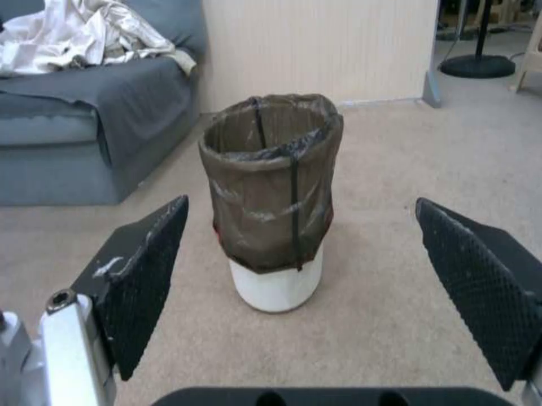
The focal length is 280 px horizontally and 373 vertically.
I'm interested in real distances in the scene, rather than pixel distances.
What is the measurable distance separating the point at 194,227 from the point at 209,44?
0.908 m

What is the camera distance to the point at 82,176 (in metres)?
0.843

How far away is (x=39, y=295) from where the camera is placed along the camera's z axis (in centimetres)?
60.5

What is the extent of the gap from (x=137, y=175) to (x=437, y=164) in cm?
99.4

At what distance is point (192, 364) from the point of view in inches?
17.89

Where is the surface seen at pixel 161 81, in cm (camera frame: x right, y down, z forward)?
(-41.0, -35.2, 103.8)

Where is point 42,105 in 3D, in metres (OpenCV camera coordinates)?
(-0.630, -0.208, 0.756)

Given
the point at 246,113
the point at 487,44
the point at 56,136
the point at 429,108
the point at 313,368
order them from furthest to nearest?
1. the point at 487,44
2. the point at 429,108
3. the point at 56,136
4. the point at 246,113
5. the point at 313,368

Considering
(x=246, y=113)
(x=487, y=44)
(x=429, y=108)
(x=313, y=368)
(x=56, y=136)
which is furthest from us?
(x=487, y=44)

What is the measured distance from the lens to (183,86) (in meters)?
1.175

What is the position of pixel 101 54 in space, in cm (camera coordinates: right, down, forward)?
(-62.8, -42.2, 102.1)

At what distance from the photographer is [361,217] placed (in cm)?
71.6

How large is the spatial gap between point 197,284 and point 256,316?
0.152m

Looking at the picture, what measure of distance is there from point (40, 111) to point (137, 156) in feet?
0.858

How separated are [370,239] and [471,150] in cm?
57.3

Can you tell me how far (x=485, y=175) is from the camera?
2.657 ft

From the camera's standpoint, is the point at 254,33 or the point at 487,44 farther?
the point at 487,44

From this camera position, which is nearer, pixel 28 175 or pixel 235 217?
pixel 235 217

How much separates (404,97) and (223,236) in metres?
1.277

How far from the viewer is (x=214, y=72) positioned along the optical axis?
142.5cm

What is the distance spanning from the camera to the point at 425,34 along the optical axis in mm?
1294

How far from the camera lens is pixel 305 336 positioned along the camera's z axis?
473 mm

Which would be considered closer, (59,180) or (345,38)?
(59,180)
